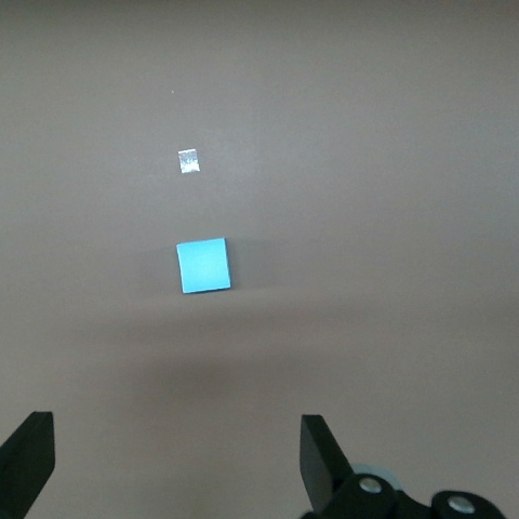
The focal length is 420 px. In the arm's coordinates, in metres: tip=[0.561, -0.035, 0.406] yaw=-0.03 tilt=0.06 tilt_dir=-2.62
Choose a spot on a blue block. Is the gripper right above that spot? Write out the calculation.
Blue block: at (203, 260)
Where the gripper would land: (212, 276)
Offset right in the image ≈ -0.011 m
Offset up in the image ≈ 0.022 m
Image right, in the arm's axes = (cos(yaw), sin(yaw)) = (cos(-0.03), sin(-0.03)) = (1.000, -0.030)
Image up, in the arm's axes = (-sin(yaw), cos(yaw)) = (0.030, 1.000)
Move = offset right × image right + offset up × image up = -0.011 × (1.000, -0.030) + 0.022 × (0.030, 1.000) = (-0.010, 0.022) m
Goal = tip + move = (0.561, -0.035) + (-0.010, 0.022) = (0.551, -0.013) m
Length of the move = √((-0.010)² + 0.022²) = 0.024 m
Lined up (within 0.02 m)? 0.024 ≥ 0.02, so no
